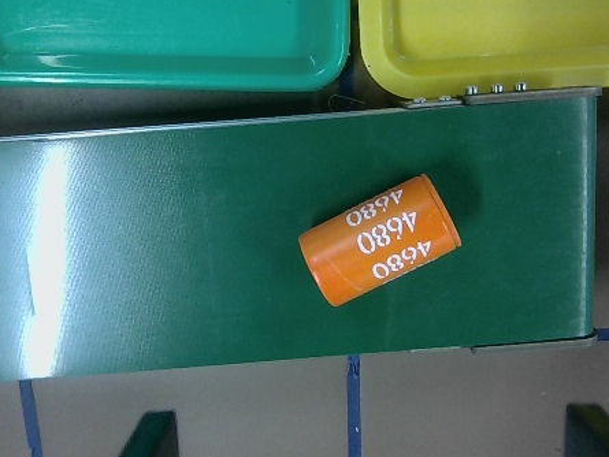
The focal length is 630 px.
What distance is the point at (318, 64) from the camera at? 40.2 cm
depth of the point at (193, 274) 39.0 cm
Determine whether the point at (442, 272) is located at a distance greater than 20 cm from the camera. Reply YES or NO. YES
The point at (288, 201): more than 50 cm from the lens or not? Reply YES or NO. NO
